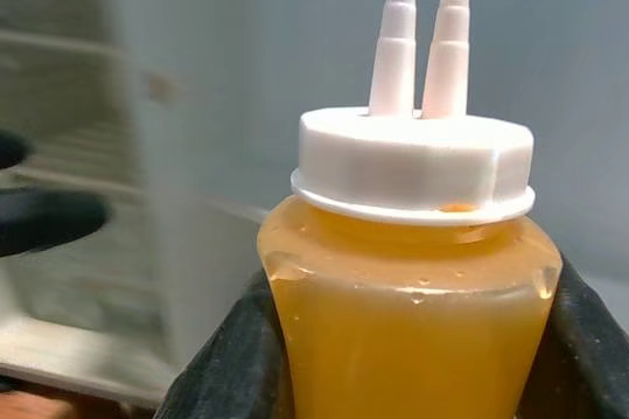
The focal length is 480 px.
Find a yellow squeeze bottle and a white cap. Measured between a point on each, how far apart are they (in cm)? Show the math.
Yellow squeeze bottle: pixel (413, 274), depth ≈ 6.0 cm
White cap: pixel (439, 166), depth ≈ 5.9 cm
Offset in the image plane ≈ 1.4 cm
Depth offset = 6.0 - 5.9 = 0.1 cm
Distance = √(offset in the image plane² + depth offset²) = √(1.4² + 0.1²) = 1.4 cm
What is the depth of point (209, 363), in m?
0.061
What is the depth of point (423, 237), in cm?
6.3
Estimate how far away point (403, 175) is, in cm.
5.9
